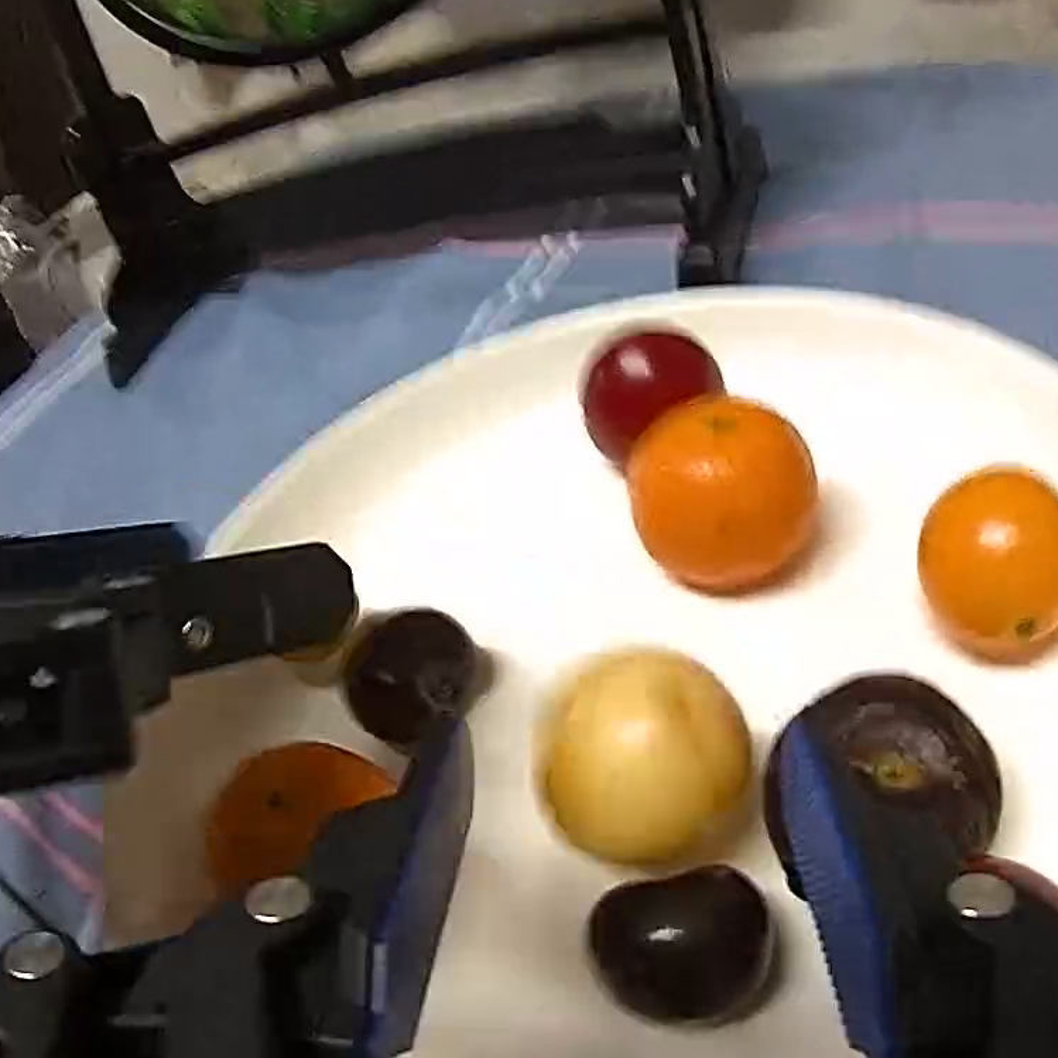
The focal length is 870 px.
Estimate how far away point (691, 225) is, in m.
0.32
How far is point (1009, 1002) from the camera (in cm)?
6.1
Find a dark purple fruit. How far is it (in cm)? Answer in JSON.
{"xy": [688, 945], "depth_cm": 12.7}
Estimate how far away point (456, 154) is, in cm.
38.0
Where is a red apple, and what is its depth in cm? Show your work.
Location: (649, 370)
Opposite edges: (587, 424), (697, 343)
Apparent size = sqrt((697 - 587)**2 + (424 - 343)**2) = 137 px
Actual size ~ 3.7 cm
Depth = focal length * actual size / apparent size = 870 * 3.7 / 137 = 23.5 cm
